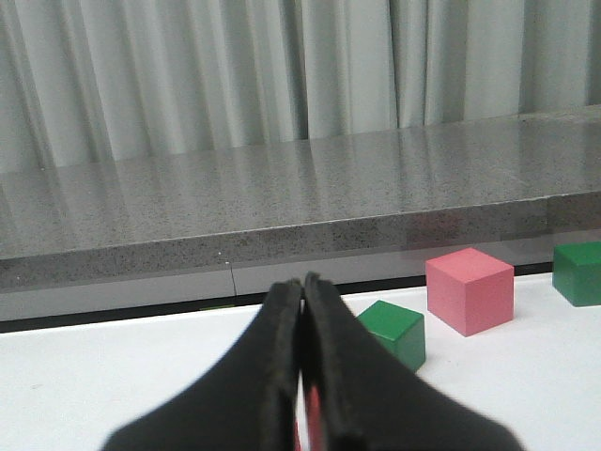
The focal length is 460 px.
**Question:** Does the point at (430, 43) appear deeper in the image than the green cube at (394, 331)?
[1] No [2] Yes
**Answer:** [2] Yes

**Question:** What's the camera depth reading for the point at (76, 94)?
[1] 614 millimeters [2] 1117 millimeters
**Answer:** [2] 1117 millimeters

**Question:** Could you tell me how far apart the point at (221, 149) and the green cube at (394, 331) really are?
[1] 807 millimeters [2] 553 millimeters
**Answer:** [1] 807 millimeters

**Question:** Tell me the distance from the camera to the point at (221, 149).
[1] 1924 millimeters [2] 1112 millimeters
**Answer:** [2] 1112 millimeters

**Question:** Hey, which is nearer the camera, the point at (115, 321) or the point at (290, 132)?
[1] the point at (290, 132) [2] the point at (115, 321)
**Answer:** [2] the point at (115, 321)

**Question:** In this picture, how far from the camera is the point at (240, 40)?
[1] 2077 millimeters [2] 1048 millimeters
**Answer:** [2] 1048 millimeters

